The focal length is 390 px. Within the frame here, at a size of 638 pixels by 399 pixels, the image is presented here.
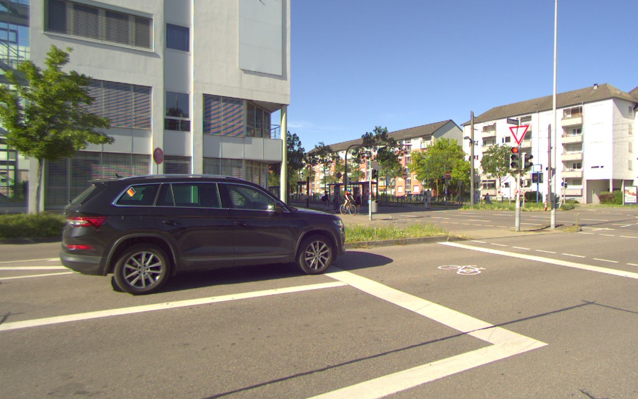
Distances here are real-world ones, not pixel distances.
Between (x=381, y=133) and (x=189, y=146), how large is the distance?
89.9 feet

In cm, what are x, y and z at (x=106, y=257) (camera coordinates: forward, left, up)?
(562, 294, -77)

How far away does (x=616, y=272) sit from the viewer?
7182 millimetres

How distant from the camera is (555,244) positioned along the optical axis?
34.8 ft

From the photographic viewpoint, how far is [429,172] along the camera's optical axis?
7089cm

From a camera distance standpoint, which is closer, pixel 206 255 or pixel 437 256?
pixel 206 255

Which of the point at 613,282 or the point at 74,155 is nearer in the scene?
the point at 613,282

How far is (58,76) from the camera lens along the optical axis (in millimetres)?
15798

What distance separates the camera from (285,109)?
2521 cm

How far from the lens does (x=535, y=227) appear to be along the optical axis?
15.5 metres

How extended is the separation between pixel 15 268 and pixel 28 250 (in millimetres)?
3024

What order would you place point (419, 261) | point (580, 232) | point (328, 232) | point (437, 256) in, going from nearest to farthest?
point (328, 232)
point (419, 261)
point (437, 256)
point (580, 232)

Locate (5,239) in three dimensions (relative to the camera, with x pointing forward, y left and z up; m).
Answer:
(12.16, 9.29, -1.13)

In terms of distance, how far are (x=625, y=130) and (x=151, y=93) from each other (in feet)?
218

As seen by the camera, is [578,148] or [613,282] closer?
[613,282]

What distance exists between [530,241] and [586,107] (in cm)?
5956

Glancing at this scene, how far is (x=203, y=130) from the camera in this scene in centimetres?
2296

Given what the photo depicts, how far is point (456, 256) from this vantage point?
8.61 m

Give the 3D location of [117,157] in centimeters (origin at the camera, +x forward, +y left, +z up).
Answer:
(2122, 1057, 211)

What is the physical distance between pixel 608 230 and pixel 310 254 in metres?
13.0

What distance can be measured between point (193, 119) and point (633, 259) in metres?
20.6

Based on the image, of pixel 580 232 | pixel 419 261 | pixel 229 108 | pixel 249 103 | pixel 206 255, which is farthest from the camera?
pixel 249 103

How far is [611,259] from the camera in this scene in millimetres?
8224
